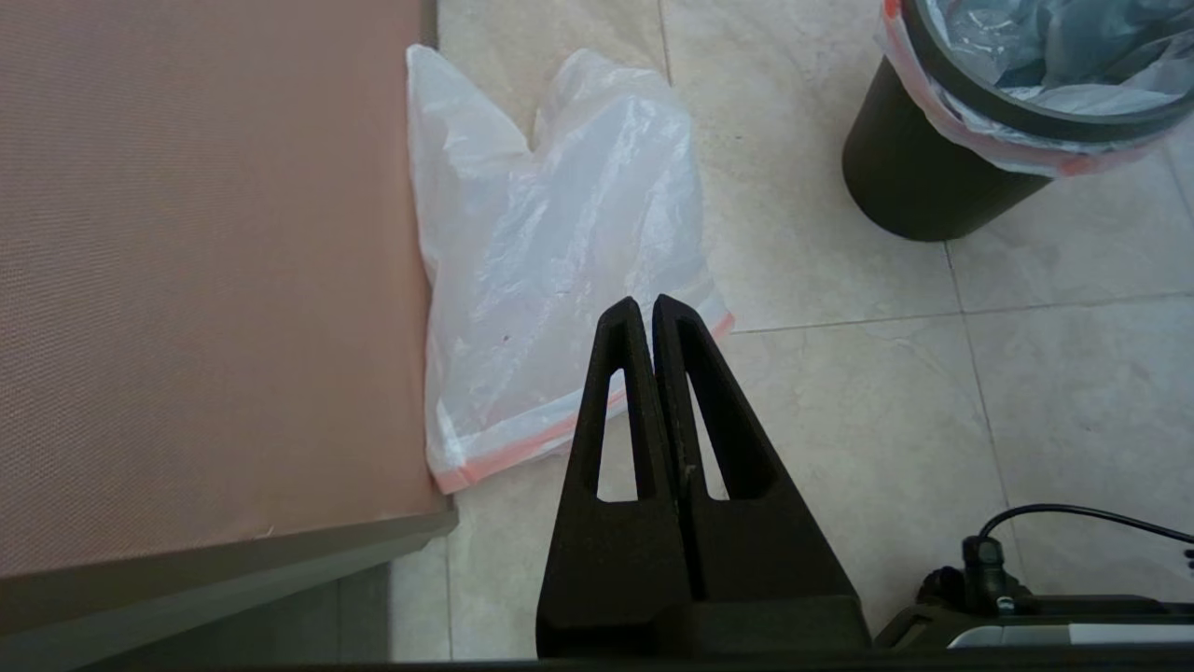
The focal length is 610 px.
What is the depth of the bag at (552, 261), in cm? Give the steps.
Actual span ≈ 26.9 cm
Edge pixels: (427, 269), (701, 253)
Apparent span = √((701 − 427)² + (269 − 253)²) = 274 px
Distance = focal length × actual span ÷ apparent span = 610 × 26.9 ÷ 274 = 59.9 cm
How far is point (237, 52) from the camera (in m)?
0.318
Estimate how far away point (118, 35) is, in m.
0.248
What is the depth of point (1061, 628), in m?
0.408
